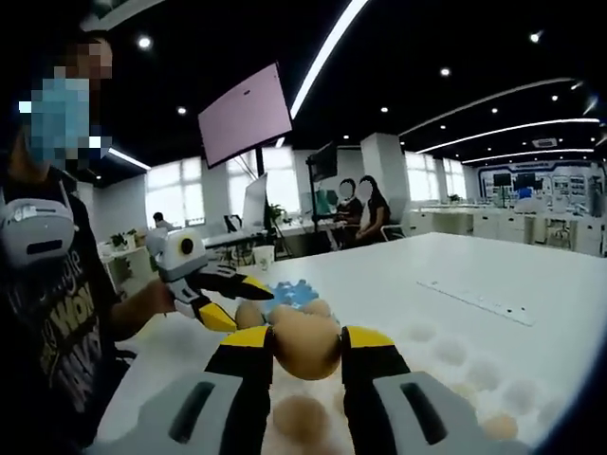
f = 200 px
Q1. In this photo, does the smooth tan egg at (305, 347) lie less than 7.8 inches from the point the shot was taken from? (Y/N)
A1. Y.

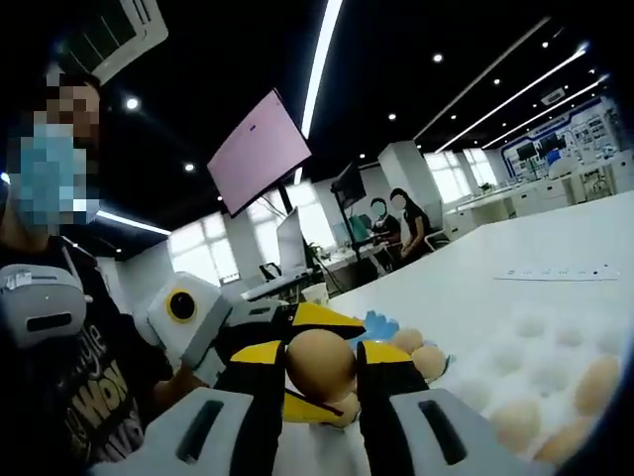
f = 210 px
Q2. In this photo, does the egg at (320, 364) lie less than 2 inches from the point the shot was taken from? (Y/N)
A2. N.

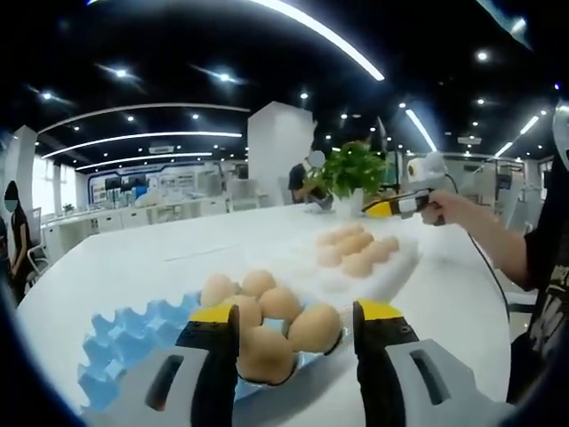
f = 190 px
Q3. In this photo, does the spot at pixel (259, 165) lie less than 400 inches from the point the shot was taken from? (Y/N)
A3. Y.

